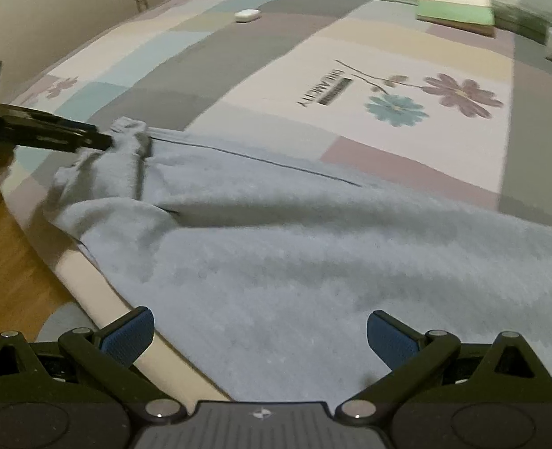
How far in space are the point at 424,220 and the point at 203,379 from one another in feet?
0.660

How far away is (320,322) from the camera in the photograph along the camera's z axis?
0.210 m

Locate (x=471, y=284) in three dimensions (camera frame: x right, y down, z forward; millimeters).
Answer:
(139, 41, 202)

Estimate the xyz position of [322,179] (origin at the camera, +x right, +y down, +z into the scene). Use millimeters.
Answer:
(41, -40, 289)

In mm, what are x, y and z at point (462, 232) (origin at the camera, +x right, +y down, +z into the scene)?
(145, 5, 229)

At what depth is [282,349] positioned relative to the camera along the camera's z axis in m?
0.203

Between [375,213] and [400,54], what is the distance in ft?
1.112

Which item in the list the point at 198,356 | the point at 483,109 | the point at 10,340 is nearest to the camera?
the point at 10,340

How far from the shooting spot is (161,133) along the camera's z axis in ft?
1.222

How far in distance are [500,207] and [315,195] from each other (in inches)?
6.69

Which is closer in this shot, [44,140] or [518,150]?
[44,140]

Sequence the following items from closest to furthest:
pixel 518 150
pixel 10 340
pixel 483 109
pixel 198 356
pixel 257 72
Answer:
1. pixel 10 340
2. pixel 198 356
3. pixel 518 150
4. pixel 483 109
5. pixel 257 72

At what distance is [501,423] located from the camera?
1.59 inches

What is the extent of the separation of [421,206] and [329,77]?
0.830 feet

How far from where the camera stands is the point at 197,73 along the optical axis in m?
0.487

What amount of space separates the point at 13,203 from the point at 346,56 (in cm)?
55.9

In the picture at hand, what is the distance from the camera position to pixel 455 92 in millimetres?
364

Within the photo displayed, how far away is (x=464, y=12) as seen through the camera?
19.09 inches

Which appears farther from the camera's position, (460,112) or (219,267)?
(460,112)

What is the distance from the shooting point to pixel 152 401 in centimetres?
5.4

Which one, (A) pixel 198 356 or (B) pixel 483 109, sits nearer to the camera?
(A) pixel 198 356

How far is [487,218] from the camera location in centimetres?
23.0

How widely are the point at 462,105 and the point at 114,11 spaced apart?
181.4 cm
